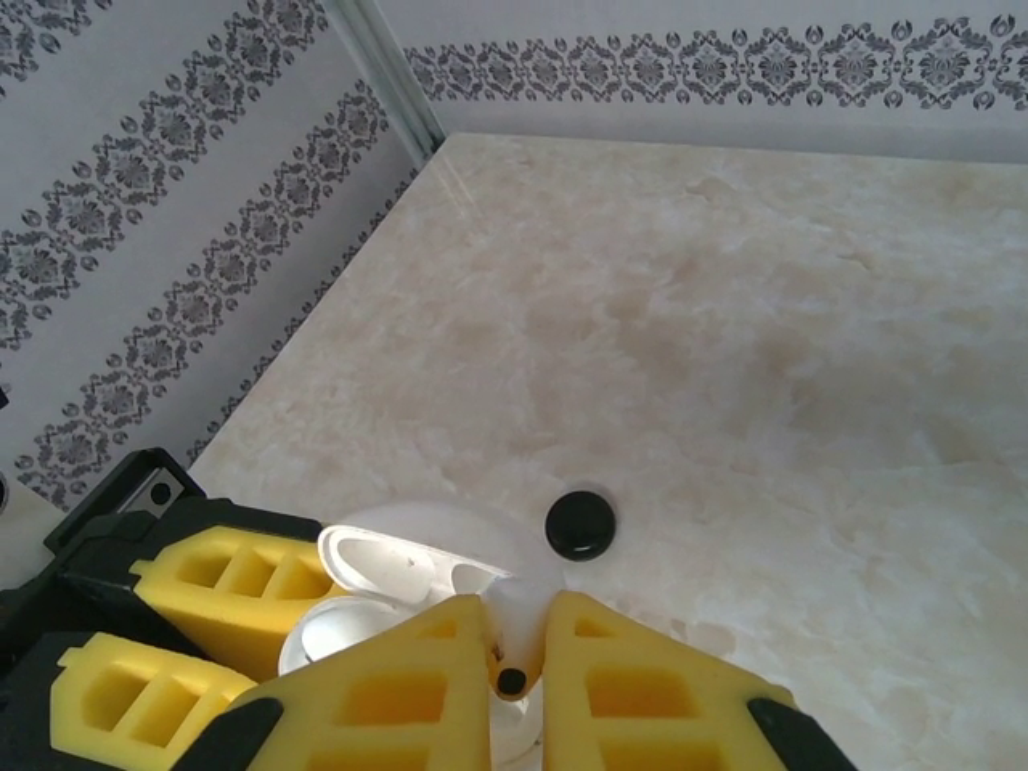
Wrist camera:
1. What gripper opening do I need for the small black round disc at pixel (580, 521)? (in cm)
4.7
